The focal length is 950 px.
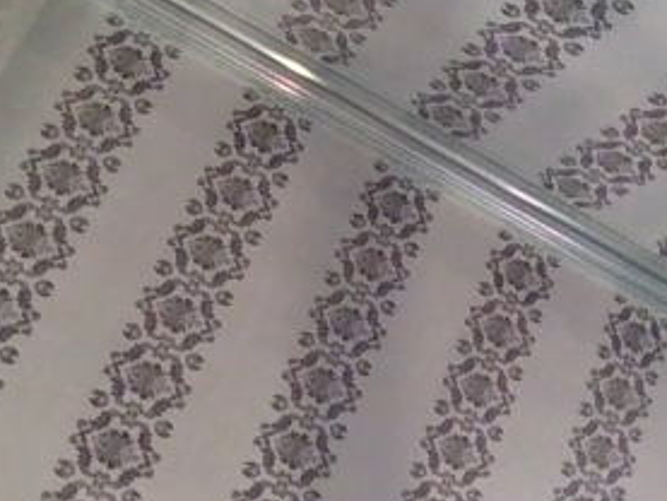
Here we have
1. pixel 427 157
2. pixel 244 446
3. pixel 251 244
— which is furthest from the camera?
pixel 427 157

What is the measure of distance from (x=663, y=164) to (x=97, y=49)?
48.7 cm

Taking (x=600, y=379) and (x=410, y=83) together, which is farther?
(x=600, y=379)

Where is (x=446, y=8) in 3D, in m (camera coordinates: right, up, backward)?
(0.086, 0.183, -0.730)

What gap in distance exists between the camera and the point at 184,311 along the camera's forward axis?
776mm

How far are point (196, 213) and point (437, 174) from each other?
0.748ft

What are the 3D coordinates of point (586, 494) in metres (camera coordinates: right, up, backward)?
(0.230, -0.223, -0.858)

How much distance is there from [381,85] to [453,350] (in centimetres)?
24.4

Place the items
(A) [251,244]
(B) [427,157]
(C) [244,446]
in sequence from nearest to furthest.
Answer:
(C) [244,446]
(A) [251,244]
(B) [427,157]

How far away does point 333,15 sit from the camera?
30.95 inches

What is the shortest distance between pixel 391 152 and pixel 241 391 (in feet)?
0.85

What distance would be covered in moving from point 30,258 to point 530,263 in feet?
1.49

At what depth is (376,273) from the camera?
33.30 inches

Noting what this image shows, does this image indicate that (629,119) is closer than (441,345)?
Yes

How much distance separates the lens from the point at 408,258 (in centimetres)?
86.0

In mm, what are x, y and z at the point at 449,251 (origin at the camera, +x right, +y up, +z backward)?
(106, -2, -876)

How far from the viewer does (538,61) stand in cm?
74.5

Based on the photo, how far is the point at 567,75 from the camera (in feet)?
2.45

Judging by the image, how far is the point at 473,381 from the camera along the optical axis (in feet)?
2.79

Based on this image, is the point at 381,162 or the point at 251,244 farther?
the point at 381,162

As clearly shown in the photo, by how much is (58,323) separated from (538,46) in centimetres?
42.7

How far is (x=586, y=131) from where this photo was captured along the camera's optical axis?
798 mm

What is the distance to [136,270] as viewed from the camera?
2.531ft
